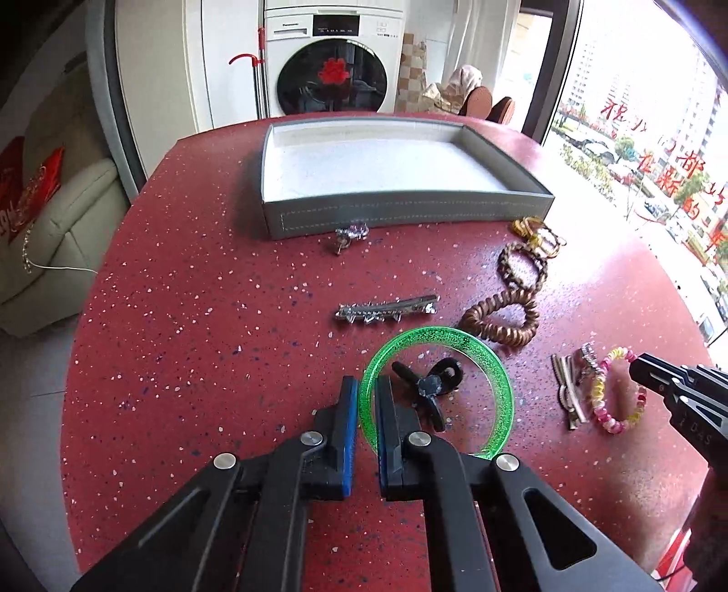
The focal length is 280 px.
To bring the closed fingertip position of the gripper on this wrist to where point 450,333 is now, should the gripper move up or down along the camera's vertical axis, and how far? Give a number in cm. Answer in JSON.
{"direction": "up", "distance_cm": 2.4}

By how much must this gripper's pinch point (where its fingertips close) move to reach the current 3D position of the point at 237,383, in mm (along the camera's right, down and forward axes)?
(-73, 6, 13)

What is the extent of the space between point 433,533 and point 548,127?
1403 mm

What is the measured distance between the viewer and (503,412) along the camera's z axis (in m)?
0.125

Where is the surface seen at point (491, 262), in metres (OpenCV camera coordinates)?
(0.103, -0.040, 0.214)

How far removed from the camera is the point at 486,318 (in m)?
0.180

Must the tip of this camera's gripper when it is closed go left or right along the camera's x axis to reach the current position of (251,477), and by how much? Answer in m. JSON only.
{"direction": "left", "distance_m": 0.031}

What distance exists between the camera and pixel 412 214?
0.724 ft

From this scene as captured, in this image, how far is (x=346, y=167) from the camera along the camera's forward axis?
282 millimetres

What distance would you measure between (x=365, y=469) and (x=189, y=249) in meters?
0.216

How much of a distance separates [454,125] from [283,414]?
1.435 ft

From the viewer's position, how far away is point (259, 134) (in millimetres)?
359

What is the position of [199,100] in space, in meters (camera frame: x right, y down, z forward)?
(-0.628, -0.789, 0.686)

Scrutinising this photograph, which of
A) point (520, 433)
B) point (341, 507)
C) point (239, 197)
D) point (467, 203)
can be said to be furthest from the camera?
point (239, 197)

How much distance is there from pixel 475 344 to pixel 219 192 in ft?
0.934

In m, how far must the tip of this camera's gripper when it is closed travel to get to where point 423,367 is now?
0.042

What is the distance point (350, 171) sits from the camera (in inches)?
10.79

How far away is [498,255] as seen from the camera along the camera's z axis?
0.220m

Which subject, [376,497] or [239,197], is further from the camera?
[239,197]

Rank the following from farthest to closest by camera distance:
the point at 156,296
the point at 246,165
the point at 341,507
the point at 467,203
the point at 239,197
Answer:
the point at 246,165 > the point at 239,197 > the point at 467,203 > the point at 156,296 > the point at 341,507

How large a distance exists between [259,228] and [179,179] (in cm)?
19.9

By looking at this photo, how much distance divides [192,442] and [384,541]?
0.112m

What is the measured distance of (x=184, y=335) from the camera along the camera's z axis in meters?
0.157

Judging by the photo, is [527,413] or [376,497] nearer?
[376,497]

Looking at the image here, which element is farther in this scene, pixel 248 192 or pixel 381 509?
pixel 248 192

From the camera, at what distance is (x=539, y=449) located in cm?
12.9

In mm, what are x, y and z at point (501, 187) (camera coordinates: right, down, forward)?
(163, -150, 289)
